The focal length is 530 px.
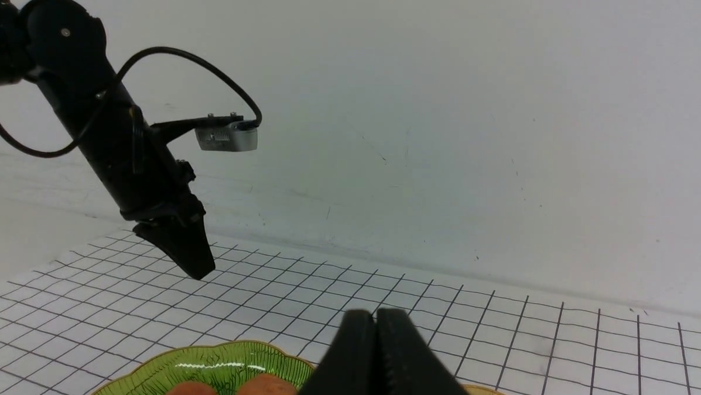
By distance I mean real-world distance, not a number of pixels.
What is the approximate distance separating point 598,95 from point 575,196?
0.14 metres

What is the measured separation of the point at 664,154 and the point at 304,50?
50.6 centimetres

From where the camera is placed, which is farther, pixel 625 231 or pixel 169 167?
pixel 625 231

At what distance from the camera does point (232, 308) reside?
2.580 feet

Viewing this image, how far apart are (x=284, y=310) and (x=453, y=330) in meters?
0.24

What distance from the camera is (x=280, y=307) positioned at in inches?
30.97

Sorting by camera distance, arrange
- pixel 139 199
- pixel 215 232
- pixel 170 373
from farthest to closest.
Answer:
pixel 215 232 → pixel 170 373 → pixel 139 199

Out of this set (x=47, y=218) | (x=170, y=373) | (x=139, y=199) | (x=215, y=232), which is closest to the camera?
(x=139, y=199)

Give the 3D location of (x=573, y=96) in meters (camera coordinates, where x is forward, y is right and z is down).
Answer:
(0.672, 0.281, -0.127)

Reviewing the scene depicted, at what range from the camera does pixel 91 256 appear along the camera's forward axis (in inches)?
38.51

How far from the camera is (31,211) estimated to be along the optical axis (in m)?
1.21

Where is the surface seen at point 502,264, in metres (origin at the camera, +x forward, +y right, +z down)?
(0.798, 0.230, 0.101)

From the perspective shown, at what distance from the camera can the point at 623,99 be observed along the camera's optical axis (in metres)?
0.65

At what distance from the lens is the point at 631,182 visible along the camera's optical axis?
68.1 cm

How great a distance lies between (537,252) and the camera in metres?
0.77

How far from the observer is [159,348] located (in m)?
0.70

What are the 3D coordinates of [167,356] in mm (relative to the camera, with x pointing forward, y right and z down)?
(624, -215, 187)

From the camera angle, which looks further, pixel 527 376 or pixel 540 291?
pixel 540 291

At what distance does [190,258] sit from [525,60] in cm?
47.5

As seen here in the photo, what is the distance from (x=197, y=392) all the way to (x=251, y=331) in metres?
0.20

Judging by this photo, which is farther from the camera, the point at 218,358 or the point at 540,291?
the point at 540,291

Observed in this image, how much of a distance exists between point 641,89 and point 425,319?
15.77 inches

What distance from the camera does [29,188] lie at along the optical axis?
1249 millimetres
